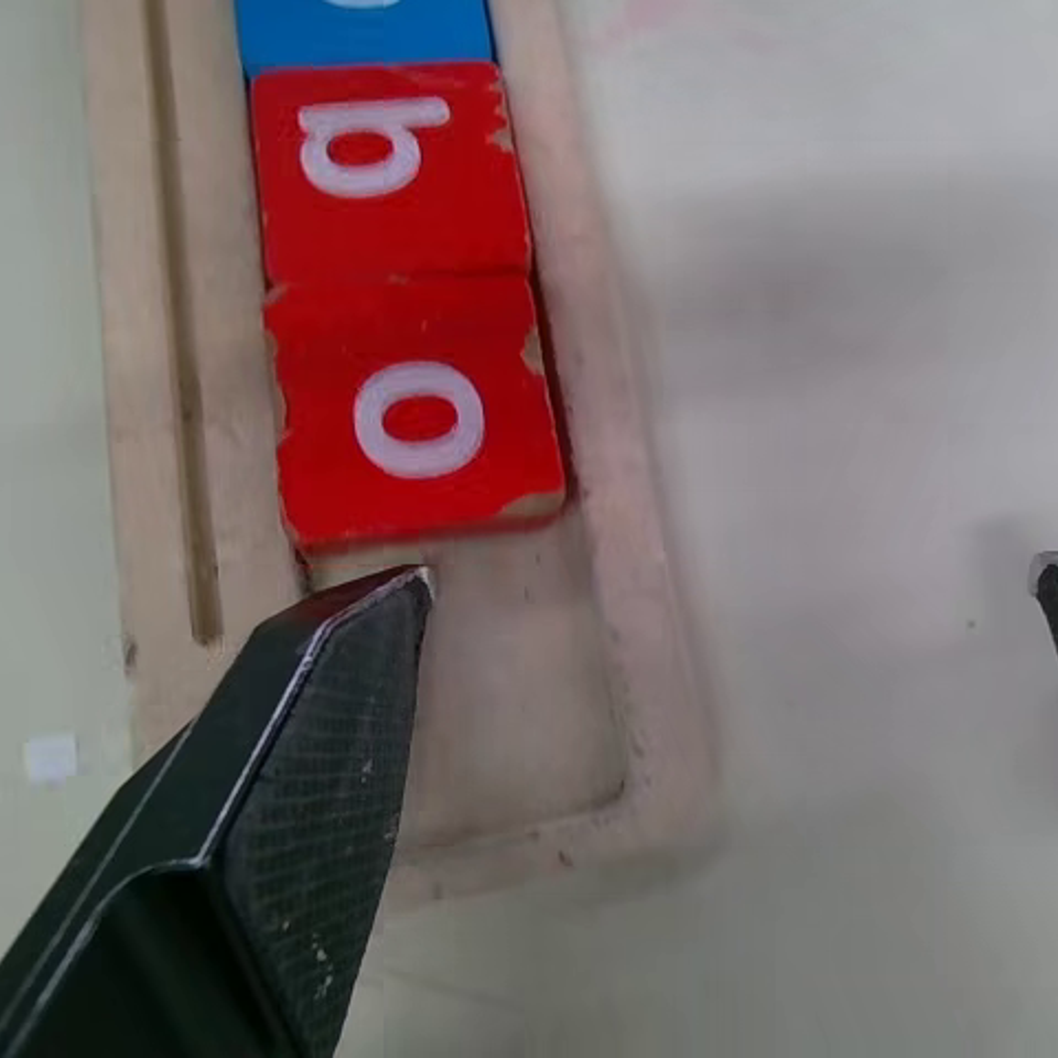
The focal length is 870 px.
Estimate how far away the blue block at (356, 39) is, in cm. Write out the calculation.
Actual size ≈ 3.2 cm
Endpoints: (241, 39), (490, 39)
Size in the image = 490 - 241 = 249 px
Distance from the camera = focal length * actual size / size in the image = 870 * 3.2 / 249 = 11.2 cm
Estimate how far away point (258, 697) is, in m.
0.066
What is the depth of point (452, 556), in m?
0.104
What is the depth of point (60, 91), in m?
0.111
